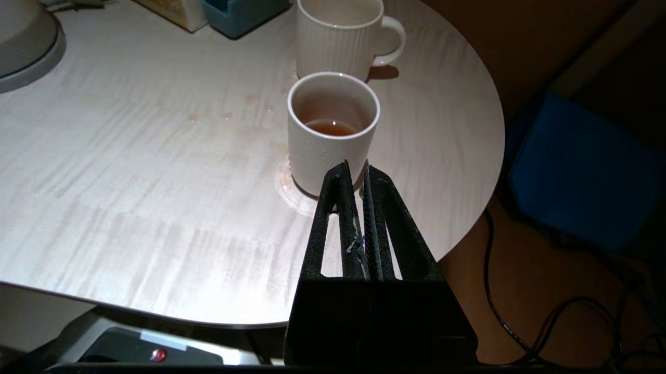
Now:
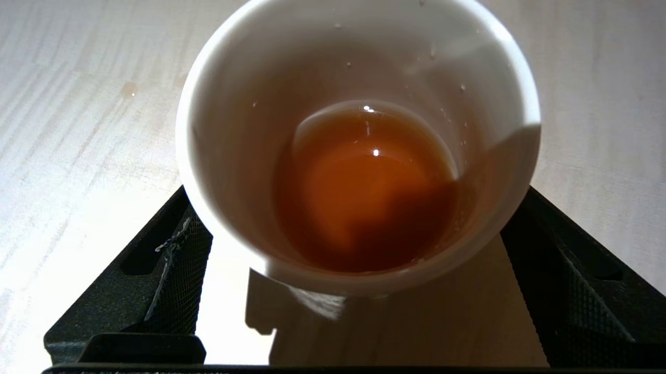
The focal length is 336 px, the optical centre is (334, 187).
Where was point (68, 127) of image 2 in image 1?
[155, 133]
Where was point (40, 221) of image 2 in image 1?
[139, 179]
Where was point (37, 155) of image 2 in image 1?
[134, 146]
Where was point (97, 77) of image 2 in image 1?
[172, 109]
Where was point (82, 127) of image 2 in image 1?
[164, 133]
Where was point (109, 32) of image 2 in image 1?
[178, 87]
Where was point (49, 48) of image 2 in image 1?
[139, 92]
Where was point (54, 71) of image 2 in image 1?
[143, 104]
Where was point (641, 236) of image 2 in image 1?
[442, 182]
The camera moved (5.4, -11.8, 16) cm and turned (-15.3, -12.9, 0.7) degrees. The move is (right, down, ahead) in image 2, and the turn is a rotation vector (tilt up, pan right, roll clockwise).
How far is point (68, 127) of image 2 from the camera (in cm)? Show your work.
Match in image 1: (155, 133)
Lens distortion: small
Corrected for the turn = (155, 133) rotated by (15.3, 12.9, -0.7) degrees = (232, 46)
Shift in x = 232 - 68 = 164 px
Pixels from centre = 232 - 334 = -102 px
Depth = (focal length * move right - pixels from centre * move ahead) / shift = (336 * 5.4 - (-102) * 16) / 164 = (1814.4 - (-1632)) / 164 = 3446.4 / 164 = 21.0 cm
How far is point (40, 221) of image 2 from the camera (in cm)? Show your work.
Match in image 1: (139, 179)
Lens distortion: small
Corrected for the turn = (139, 179) rotated by (15.3, 12.9, -0.7) degrees = (224, 93)
Shift in x = 224 - 40 = 184 px
Pixels from centre = 224 - 334 = -110 px
Depth = (focal length * move right - pixels from centre * move ahead) / shift = (336 * 5.4 - (-110) * 16) / 184 = (1814.4 - (-1760)) / 184 = 3574.4 / 184 = 19.4 cm
